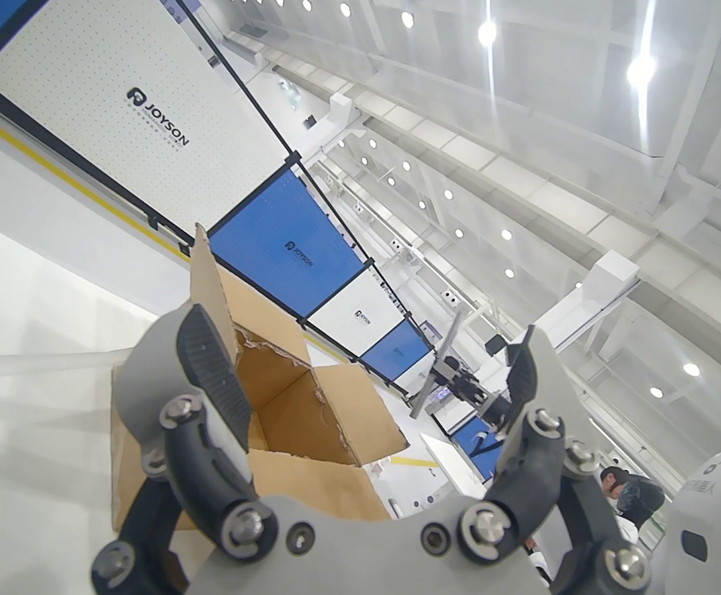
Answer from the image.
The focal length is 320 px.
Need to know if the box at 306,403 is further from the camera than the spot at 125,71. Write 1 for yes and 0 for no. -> 0
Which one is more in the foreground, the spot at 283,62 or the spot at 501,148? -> The spot at 501,148.
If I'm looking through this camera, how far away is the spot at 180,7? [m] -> 1.74 m.
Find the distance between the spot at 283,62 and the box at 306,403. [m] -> 9.49 m.
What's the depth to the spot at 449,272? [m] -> 7.47 m.
